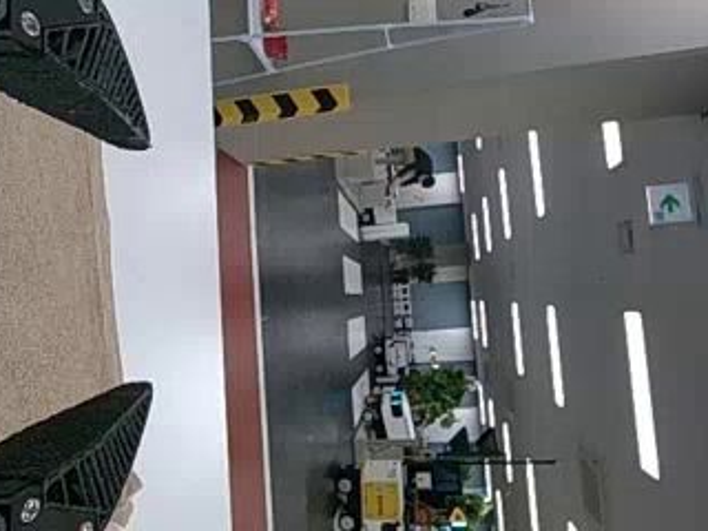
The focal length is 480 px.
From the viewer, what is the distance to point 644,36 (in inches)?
79.10

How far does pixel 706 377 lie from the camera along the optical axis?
290.8 centimetres

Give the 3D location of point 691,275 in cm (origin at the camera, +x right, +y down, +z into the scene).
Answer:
(205.9, 6.1, 298.1)

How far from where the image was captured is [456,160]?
31.783 ft

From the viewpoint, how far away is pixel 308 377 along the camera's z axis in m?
4.410

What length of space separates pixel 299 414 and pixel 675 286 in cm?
289.9

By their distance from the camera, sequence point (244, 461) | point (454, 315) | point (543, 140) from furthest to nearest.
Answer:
point (454, 315) > point (543, 140) > point (244, 461)

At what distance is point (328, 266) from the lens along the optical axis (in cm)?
569.2

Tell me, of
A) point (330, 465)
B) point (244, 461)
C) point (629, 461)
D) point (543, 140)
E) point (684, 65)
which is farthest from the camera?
point (543, 140)

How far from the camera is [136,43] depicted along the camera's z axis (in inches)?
17.86

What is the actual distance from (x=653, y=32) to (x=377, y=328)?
26.551ft

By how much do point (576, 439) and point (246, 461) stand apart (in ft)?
14.067

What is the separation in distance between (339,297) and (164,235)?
19.127ft

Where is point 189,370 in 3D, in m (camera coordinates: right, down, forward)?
(-0.179, 0.114, 0.515)

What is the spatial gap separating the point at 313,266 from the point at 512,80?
10.155 ft

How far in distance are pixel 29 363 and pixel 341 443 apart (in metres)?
5.670

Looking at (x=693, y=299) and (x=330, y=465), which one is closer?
(x=693, y=299)

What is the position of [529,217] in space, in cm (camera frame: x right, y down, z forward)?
(257.8, -70.0, 714.1)

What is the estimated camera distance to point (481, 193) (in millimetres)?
9209

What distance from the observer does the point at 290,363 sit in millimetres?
3871

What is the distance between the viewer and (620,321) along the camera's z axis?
411.6 cm

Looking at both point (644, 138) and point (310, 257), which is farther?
point (310, 257)

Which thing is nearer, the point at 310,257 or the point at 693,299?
the point at 693,299
